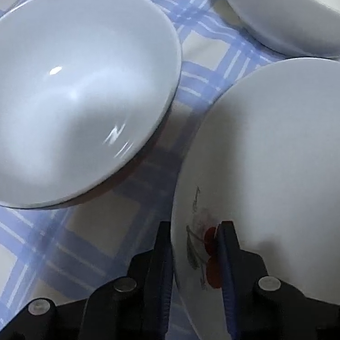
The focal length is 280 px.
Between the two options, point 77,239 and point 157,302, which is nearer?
point 157,302

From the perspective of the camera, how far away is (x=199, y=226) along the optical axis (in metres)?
0.125

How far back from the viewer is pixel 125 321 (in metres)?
0.070

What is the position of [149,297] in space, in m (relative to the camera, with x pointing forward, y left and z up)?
(0.078, 0.007, -0.037)

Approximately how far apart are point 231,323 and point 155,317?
2.2 centimetres

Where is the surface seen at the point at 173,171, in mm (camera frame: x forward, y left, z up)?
(142, -2, -1)

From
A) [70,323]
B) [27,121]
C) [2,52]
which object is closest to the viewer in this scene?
[70,323]

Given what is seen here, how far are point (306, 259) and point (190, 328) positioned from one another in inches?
2.83

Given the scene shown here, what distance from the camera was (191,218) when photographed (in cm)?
12.0

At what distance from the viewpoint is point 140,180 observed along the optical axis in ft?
0.460

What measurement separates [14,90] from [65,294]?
0.109 metres

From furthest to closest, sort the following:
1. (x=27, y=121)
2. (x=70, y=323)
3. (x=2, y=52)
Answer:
(x=27, y=121) → (x=2, y=52) → (x=70, y=323)

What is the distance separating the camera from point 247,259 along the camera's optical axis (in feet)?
0.305

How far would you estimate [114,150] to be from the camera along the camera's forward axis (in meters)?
0.148

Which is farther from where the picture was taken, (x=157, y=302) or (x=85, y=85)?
(x=85, y=85)

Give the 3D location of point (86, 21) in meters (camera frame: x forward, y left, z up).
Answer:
(0.128, 0.044, 0.075)

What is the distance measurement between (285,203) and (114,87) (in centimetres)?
11.7

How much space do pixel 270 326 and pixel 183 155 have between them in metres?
0.096

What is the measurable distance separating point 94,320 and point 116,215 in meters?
0.073

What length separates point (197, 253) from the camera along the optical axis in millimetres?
119

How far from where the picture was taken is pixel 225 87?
0.160m

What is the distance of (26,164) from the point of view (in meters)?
0.145

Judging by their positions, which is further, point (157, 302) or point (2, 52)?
point (2, 52)
